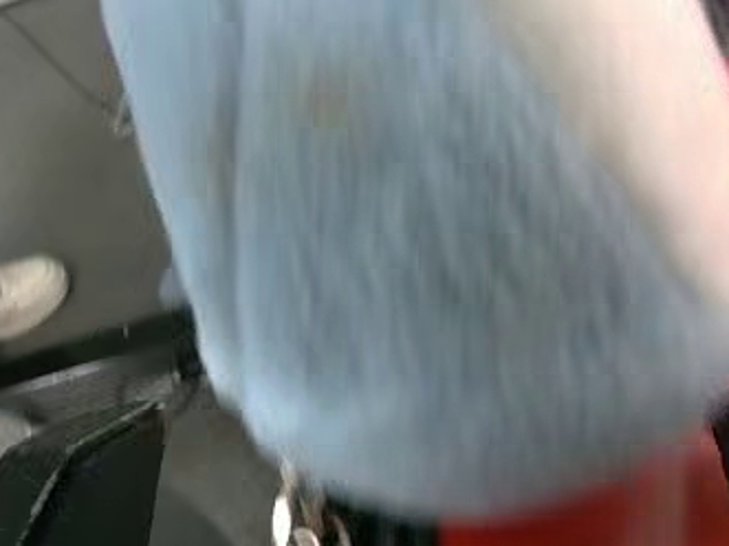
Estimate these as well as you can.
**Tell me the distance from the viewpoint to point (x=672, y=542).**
0.107 metres

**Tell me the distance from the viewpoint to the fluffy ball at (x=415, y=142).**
0.070 metres

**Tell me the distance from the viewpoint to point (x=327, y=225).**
0.074 metres

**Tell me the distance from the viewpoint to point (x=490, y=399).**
0.076 metres

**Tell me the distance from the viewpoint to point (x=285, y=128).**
0.078 metres

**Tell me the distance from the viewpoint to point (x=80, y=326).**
1.019 metres

